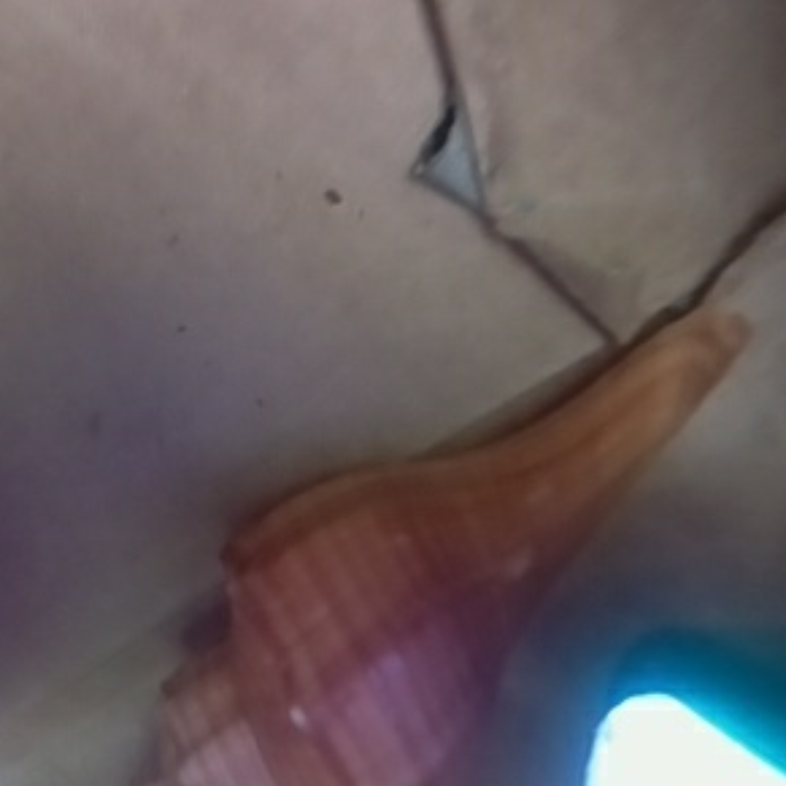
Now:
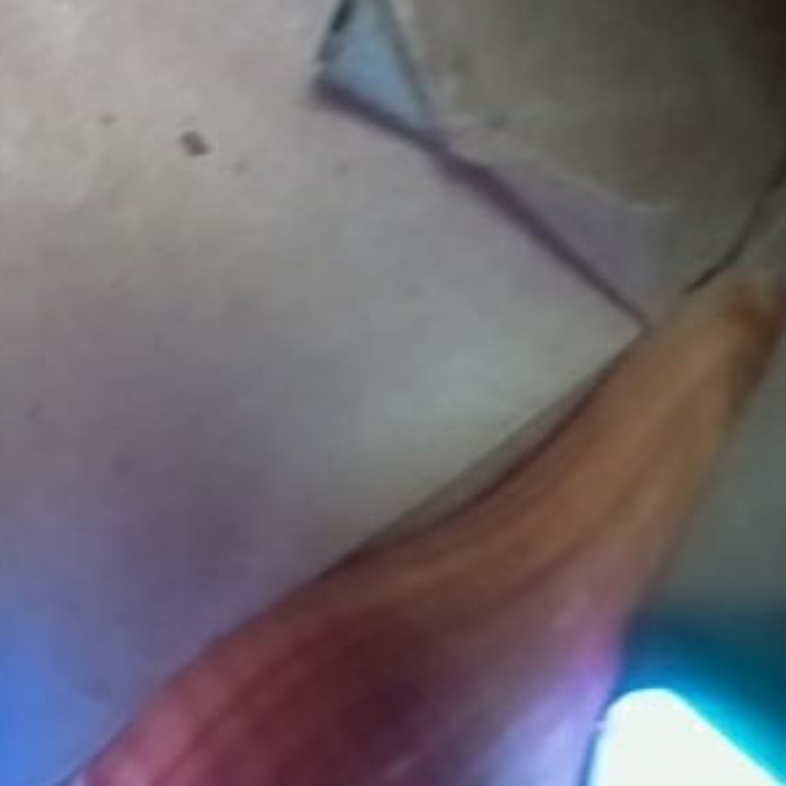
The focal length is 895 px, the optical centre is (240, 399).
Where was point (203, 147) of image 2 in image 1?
[339, 199]
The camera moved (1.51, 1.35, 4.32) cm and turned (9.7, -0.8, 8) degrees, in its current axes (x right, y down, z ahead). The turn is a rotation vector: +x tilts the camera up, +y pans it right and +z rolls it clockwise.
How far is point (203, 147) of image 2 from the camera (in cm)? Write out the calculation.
Same point in image 1: (339, 199)
Lens distortion: small
Corrected for the turn = (339, 199) rotated by (-9.7, 0.8, -8) degrees = (331, 341)
Disparity in y = 341 - 147 = 194 px
Pixels from centre = 341 - 399 = -58 px
Depth = (focal length * move down - pixels from centre * move ahead) / disparity = (895 * 1.35 - (-58) * 4.32) / 194 = (1208.25 - (-250.56)) / 194 = 1458.81 / 194 = 7.5 cm
